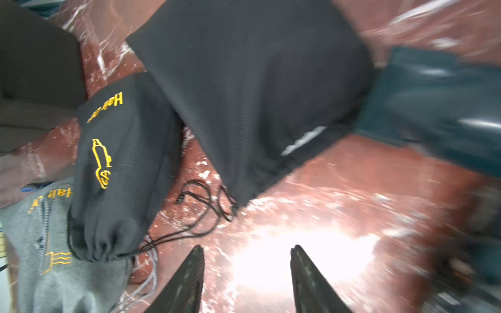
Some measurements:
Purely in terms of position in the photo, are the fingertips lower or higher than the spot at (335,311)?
higher
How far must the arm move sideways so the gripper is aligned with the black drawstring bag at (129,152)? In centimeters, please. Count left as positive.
+12.6
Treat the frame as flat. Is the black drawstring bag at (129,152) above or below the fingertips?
above
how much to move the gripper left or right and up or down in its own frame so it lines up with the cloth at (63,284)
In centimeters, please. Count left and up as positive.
+22.7, -14.4
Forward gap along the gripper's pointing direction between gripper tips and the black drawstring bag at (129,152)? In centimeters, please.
10.6
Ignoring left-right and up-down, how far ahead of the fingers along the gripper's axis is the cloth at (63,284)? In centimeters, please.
6.3
